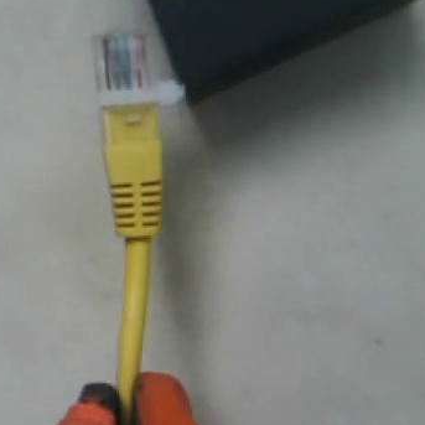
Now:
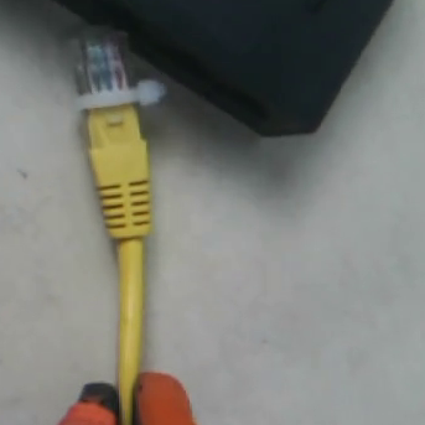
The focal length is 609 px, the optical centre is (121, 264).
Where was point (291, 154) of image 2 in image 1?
[367, 49]
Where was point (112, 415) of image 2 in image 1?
on the gripper
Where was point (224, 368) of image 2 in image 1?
[304, 270]
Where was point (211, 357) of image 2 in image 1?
[289, 258]
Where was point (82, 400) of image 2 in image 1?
on the gripper
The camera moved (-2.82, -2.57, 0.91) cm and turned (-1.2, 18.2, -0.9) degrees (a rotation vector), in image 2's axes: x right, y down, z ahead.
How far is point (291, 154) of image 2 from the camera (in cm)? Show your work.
In image 1: (367, 49)
Lens distortion: small
With the camera's turn undone = (367, 49) rotated by (1.2, -18.2, 0.9) degrees = (166, 53)
Disparity in x = 166 - 291 = -125 px
Pixels from centre = 166 - 121 = 45 px
Depth = (focal length * move right - pixels from centre * move ahead) / disparity = (609 * (-2.82) - 45 * 0.91) / (-125) = (-1717.38 - 40.95) / (-125) = -1758.33 / (-125) = 14.1 cm
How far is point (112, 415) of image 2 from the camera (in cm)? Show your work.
In image 1: it moves with the camera, so can't triangulate
Depth by eye ≈ 10.0 cm
